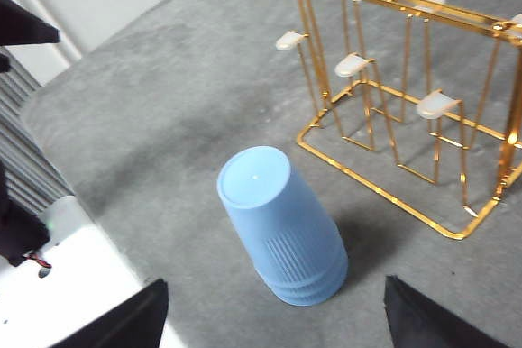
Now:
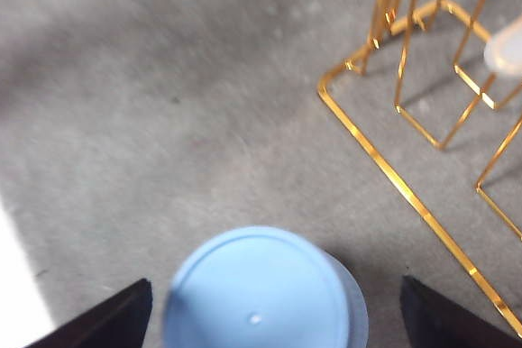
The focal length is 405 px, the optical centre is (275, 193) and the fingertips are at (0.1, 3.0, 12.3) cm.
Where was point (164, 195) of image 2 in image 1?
[215, 219]
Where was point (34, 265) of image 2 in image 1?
[142, 276]
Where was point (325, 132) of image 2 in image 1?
[305, 162]
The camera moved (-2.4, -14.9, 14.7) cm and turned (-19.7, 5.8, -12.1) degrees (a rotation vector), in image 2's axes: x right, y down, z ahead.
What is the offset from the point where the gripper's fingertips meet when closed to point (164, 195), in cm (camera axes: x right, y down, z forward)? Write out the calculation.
Same point in image 1: (215, 219)
Lens distortion: small
Without the rotation = (215, 219) rotated by (19.7, -5.8, 12.1) degrees = (180, 58)
Parallax in y = 58 - 195 = -137 px
Pixels from centre = 58 - 193 = -135 px
Depth = (focal length · move down - pixels from centre · move ahead) / parallax = (405 · (-14.9) - (-135) · 14.7) / (-137) = (-6034.5 - (-1984.5)) / (-137) = -4050 / (-137) = 29.6 cm
Right of the camera = (x - centre x) · depth / focal length = (164 - 275) · 29.6 / 405 = -8.1 cm
Down from the camera = (y - centre y) · depth / focal length = (195 - 193) · 29.6 / 405 = 0.1 cm
From the fingertips = (right, down, depth) - fingertips = (-8.1, 0.1, 29.6) - (0.1, 3.0, 12.3) = (-8.2, -2.9, 17.3) cm
Between the fingers? no
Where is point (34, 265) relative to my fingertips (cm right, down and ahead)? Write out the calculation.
Same point in image 1: (142, 276)
Lens distortion: small
Without the rotation = (142, 276) rotated by (19.7, -5.8, 12.1) degrees = (94, 101)
Parallax in y = 101 - 265 = -164 px
Pixels from centre = 101 - 193 = -92 px
Depth = (focal length · move down - pixels from centre · move ahead) / parallax = (405 · (-14.9) - (-92) · 14.7) / (-164) = (-6034.5 - (-1352.4)) / (-164) = -4682.1 / (-164) = 28.5 cm
Right of the camera ≈ -16.8 cm
Down from the camera ≈ 5.0 cm
From the fingertips = (right, down, depth) - fingertips = (-16.8, 5.0, 28.5) - (0.1, 3.0, 12.3) = (-16.9, 2.0, 16.2) cm
Between the fingers? no
